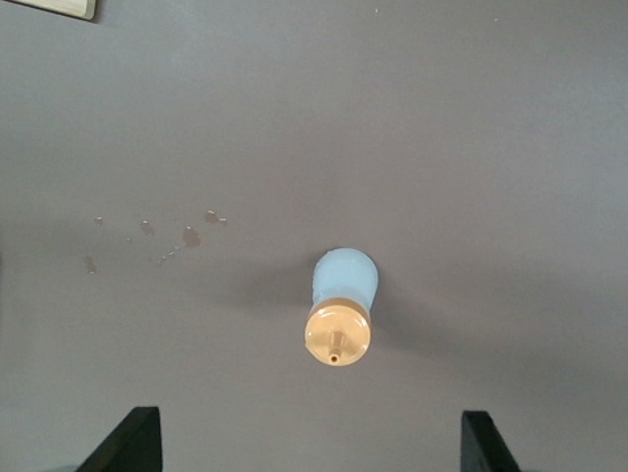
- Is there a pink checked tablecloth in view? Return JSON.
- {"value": false}
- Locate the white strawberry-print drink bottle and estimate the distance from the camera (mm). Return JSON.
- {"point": null, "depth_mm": null}
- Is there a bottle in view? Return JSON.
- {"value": true}
